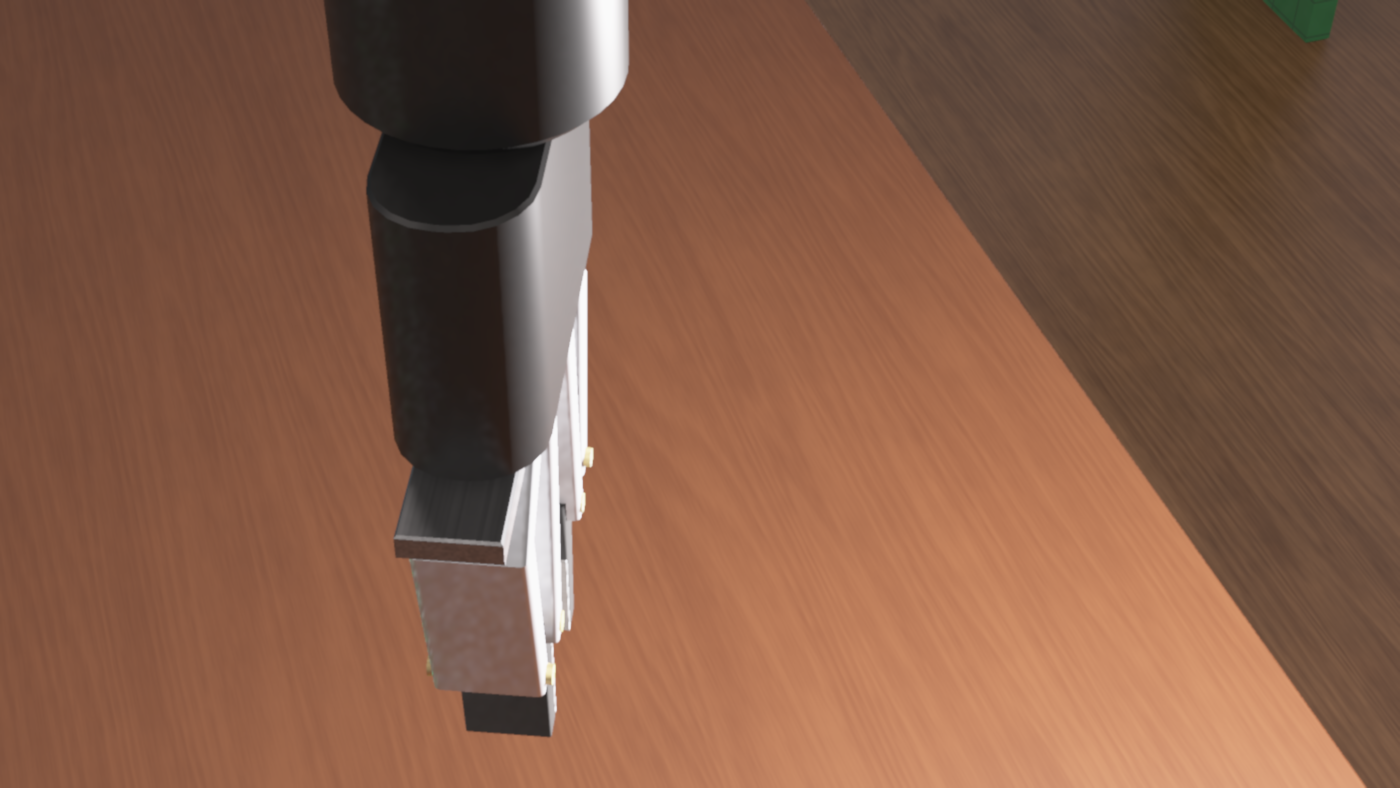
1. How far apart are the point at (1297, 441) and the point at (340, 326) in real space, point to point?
~4.3 feet
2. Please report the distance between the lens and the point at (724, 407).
~3.7 feet
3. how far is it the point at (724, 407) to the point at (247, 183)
~1.1 feet
